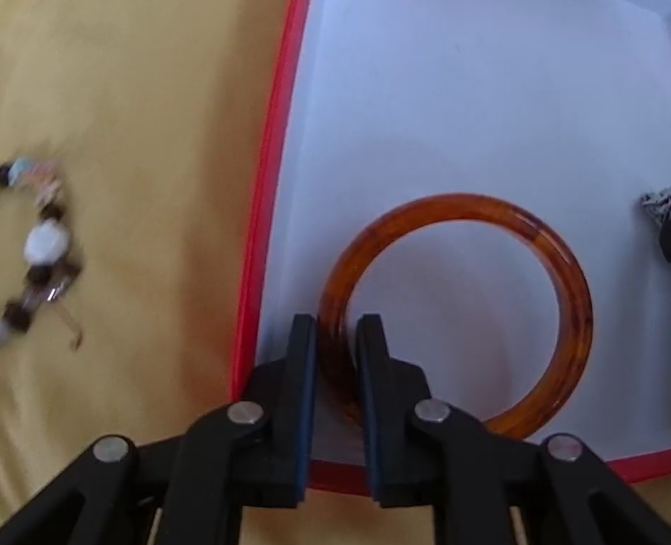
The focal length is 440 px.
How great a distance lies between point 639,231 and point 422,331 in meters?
0.089

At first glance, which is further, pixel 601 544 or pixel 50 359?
pixel 50 359

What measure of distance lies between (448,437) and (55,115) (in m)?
0.164

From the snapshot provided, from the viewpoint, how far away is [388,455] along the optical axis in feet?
0.243

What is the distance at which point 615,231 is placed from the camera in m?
0.128

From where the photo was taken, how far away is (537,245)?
113 mm

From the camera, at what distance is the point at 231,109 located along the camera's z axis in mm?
133

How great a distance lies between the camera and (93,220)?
0.414 ft

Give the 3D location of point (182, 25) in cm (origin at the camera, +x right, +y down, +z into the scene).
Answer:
(-5.9, -9.2, 13.9)

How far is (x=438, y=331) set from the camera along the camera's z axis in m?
0.121

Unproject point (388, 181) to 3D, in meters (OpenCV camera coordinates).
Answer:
(0.016, -0.027, 0.127)

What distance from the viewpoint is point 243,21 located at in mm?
140

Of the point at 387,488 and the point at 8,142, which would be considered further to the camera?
the point at 8,142

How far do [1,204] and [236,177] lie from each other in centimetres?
9.5

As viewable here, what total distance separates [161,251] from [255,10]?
96mm

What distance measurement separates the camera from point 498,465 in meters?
0.066

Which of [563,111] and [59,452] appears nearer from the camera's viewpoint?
[59,452]
